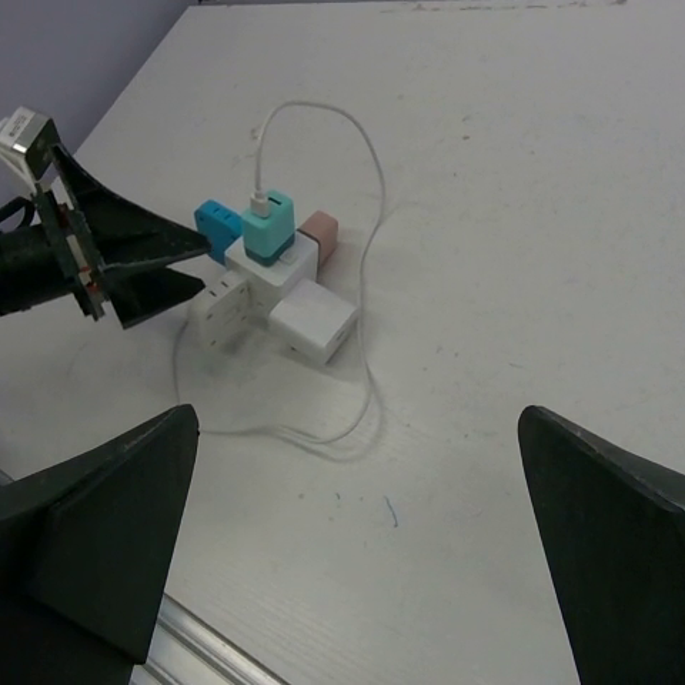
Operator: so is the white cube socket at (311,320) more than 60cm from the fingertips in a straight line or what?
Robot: no
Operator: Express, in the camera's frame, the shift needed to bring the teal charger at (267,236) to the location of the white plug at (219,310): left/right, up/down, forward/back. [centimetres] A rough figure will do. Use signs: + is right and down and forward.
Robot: -4, 5, 2
